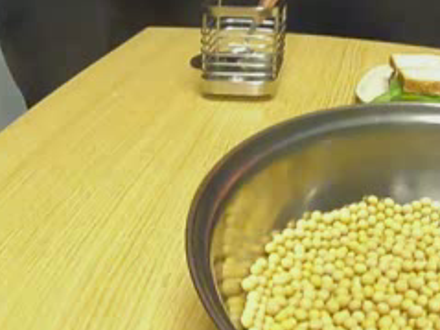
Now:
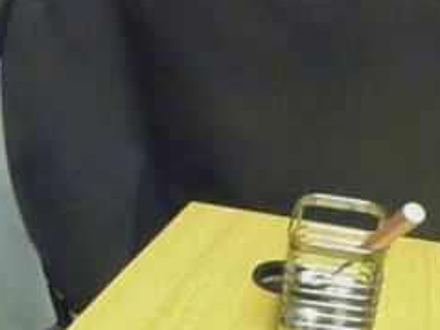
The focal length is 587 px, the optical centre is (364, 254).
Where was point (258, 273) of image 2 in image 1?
[194, 61]
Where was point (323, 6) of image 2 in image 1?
out of view
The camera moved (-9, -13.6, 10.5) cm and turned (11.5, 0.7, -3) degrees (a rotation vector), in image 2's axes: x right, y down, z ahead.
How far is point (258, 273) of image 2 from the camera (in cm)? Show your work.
In image 1: (194, 61)
Lens distortion: too large to triangulate
Estimated depth ≈ 52.9 cm
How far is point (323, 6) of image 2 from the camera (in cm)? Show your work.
In image 1: out of view, so can't triangulate
Estimated depth ≈ 63.3 cm
